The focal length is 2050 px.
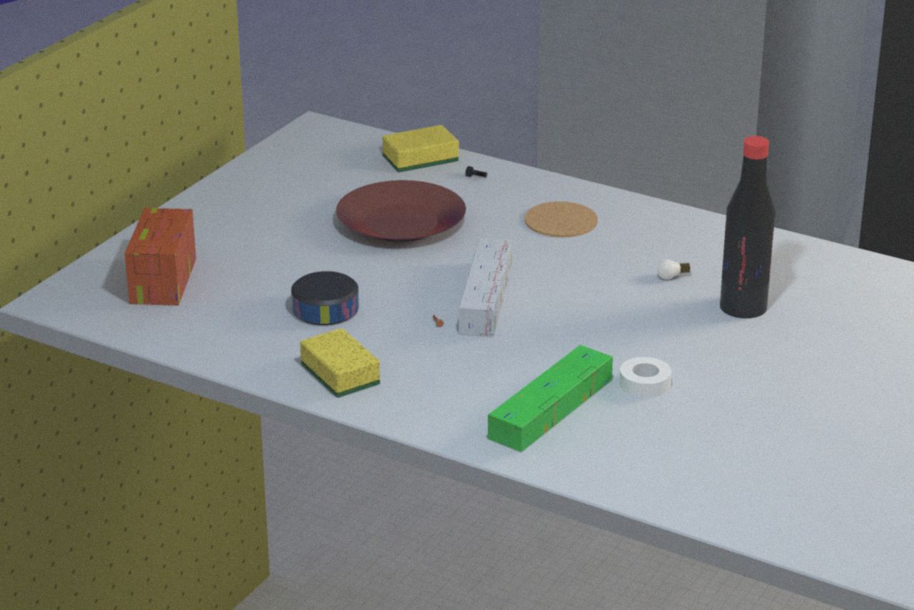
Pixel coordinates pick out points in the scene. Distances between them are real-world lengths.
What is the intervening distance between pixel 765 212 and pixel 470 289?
1.233 ft

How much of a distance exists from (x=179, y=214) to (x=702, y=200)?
68.21 inches

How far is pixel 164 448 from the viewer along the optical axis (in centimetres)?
324.4

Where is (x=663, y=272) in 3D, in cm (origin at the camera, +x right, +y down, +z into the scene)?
(26.7, -4.2, 263.9)

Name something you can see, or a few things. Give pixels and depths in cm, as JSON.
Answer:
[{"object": "can", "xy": [325, 298], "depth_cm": 254.0}, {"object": "box", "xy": [550, 398], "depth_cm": 234.1}]

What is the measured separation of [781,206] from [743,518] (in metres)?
2.155

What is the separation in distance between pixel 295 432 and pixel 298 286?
1.510 metres

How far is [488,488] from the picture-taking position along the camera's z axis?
2.286m

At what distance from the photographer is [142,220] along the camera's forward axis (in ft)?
8.649

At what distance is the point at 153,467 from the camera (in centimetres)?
322.9

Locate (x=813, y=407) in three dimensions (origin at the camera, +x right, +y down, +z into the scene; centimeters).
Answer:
(41.6, 12.0, 238.6)

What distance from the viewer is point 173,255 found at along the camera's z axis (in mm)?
2558

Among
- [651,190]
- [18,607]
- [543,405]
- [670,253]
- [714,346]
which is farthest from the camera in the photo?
[651,190]

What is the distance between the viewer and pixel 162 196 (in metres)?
3.066

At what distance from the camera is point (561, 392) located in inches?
92.56

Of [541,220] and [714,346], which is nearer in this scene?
[714,346]

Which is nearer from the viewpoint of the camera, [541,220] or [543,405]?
[543,405]

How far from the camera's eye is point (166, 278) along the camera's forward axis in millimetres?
2576
